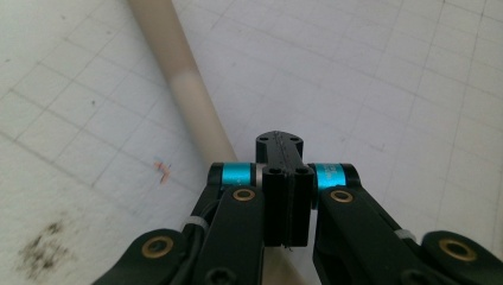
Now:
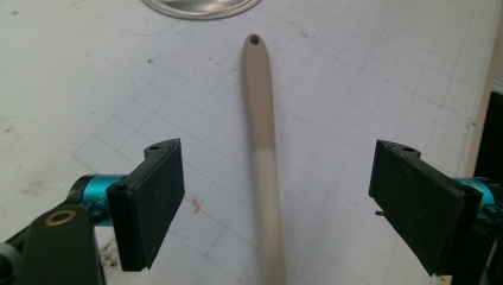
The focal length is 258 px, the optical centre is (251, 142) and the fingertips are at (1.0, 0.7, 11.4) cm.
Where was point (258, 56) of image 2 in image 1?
out of view
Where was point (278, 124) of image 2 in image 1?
[267, 54]
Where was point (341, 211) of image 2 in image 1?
[363, 161]
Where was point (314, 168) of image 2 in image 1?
[322, 107]
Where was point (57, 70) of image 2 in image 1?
out of view
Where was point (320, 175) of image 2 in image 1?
[331, 116]
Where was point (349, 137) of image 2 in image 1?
[365, 64]
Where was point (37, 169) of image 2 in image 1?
out of view
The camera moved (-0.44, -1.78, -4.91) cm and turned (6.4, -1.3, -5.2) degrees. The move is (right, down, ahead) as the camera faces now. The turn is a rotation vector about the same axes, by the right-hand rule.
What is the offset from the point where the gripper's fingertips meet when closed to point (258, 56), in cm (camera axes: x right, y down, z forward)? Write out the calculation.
In image 1: out of view, so can't triangulate
Estimated depth: about 21.7 cm
Right of the camera = (x - centre x) * depth / focal length = (258 - 251) * 21.7 / 258 = 0.6 cm
Down from the camera = (y - centre y) * depth / focal length = (56 - 142) * 21.7 / 258 = -7.2 cm
Offset = (right, down, depth) - fingertips = (0.6, -7.2, 21.7) - (1.0, 0.7, 11.4) = (-0.4, -7.9, 10.3) cm
If I closed now, would that point be between the fingertips? no
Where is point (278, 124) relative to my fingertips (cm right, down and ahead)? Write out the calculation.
In image 1: (267, 54)
Lens distortion: small
Corrected for the turn = (267, 54) rotated by (-6.4, 1.3, 5.2) degrees = (279, 87)
Parallax in y = 87 - 124 = -37 px
Pixels from centre = 87 - 142 = -55 px
Depth = (focal length * move down - pixels from centre * move ahead) / parallax = (258 * (-1.78) - (-55) * (-4.91)) / (-37) = (-459.24 - 270.05) / (-37) = -729.29 / (-37) = 19.7 cm
Right of the camera = (x - centre x) * depth / focal length = (278 - 251) * 19.7 / 258 = 2.1 cm
Down from the camera = (y - centre y) * depth / focal length = (124 - 142) * 19.7 / 258 = -1.4 cm
Offset = (right, down, depth) - fingertips = (2.1, -1.4, 19.7) - (1.0, 0.7, 11.4) = (1.1, -2.1, 8.3) cm
If I closed now, would that point be between the fingertips? no
